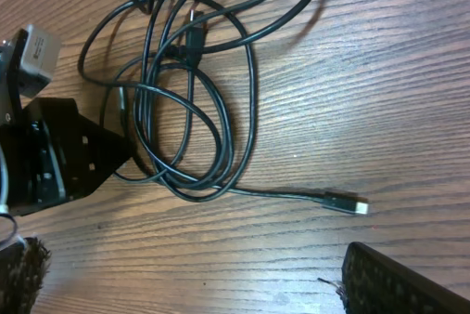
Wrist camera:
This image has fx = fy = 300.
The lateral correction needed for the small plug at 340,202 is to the right.
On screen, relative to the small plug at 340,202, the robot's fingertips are lower.
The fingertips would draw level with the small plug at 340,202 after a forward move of 10.9 cm.
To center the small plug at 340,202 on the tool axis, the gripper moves 10.2 cm to the right and 5.6 cm down.
